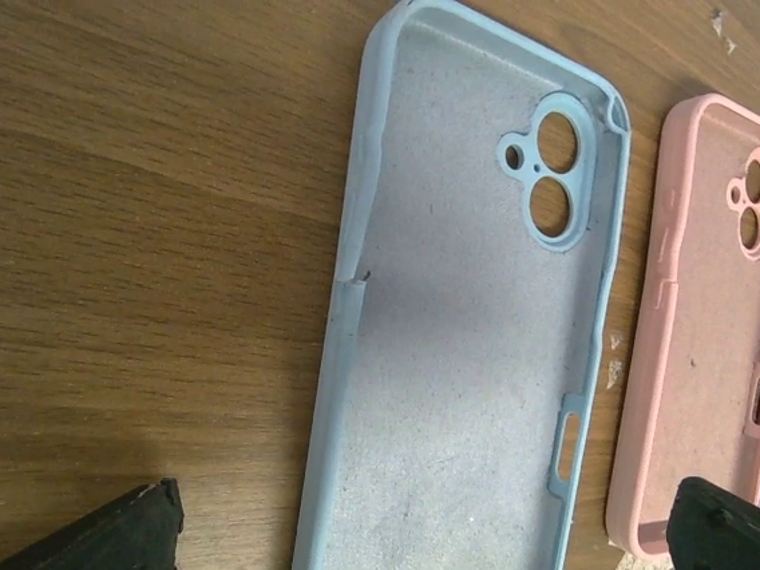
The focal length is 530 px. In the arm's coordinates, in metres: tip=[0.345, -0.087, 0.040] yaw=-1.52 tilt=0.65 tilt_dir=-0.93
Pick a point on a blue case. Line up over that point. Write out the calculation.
Blue case: at (447, 361)
Going straight down, the gripper lands at: (359, 471)
Error right in the image ~ 0.024 m
Error up in the image ~ 0.023 m
Image right, in the arm's axes = (cos(yaw), sin(yaw)) = (cos(-1.52), sin(-1.52)) = (0.051, -0.999)
Image up, in the arm's axes = (-sin(yaw), cos(yaw)) = (0.999, 0.051)
Move = error right * image right + error up * image up = 0.024 * (0.051, -0.999) + 0.023 * (0.999, 0.051) = (0.024, -0.023) m
New position = tip + move = (0.345, -0.087) + (0.024, -0.023) = (0.369, -0.110) m
Distance to move = sqrt(0.024**2 + (-0.023)**2) = 0.033 m
Lined up before the move (within 0.02 m)? 0.033 >= 0.02, so no
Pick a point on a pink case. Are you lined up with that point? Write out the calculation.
Pink case: at (708, 335)
Going straight down, the gripper lands at: (359, 471)
Error right in the image ~ 0.136 m
Error up in the image ~ 0.020 m
Image right, in the arm's axes = (cos(yaw), sin(yaw)) = (cos(-1.52), sin(-1.52)) = (0.051, -0.999)
Image up, in the arm's axes = (-sin(yaw), cos(yaw)) = (0.999, 0.051)
Move = error right * image right + error up * image up = 0.136 * (0.051, -0.999) + 0.020 * (0.999, 0.051) = (0.027, -0.135) m
New position = tip + move = (0.345, -0.087) + (0.027, -0.135) = (0.372, -0.222) m
Distance to move = sqrt(0.027**2 + (-0.135)**2) = 0.138 m
Lined up (within 0.02 m)? 0.138 >= 0.02, so no
